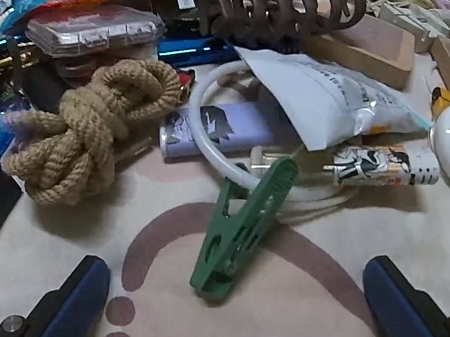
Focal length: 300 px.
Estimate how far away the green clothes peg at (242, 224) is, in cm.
10.0
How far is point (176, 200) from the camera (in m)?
0.115
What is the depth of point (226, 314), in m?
0.093
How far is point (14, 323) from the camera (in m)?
0.060
